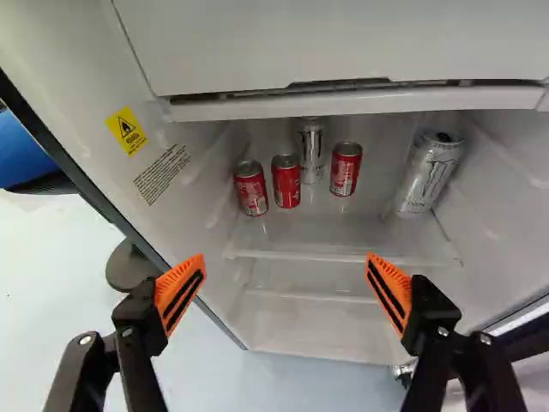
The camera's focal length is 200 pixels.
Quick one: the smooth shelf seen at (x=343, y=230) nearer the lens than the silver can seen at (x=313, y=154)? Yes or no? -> No
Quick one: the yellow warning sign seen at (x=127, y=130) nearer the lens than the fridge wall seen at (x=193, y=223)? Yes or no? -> Yes
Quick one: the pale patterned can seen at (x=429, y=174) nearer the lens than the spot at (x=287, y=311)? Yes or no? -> Yes
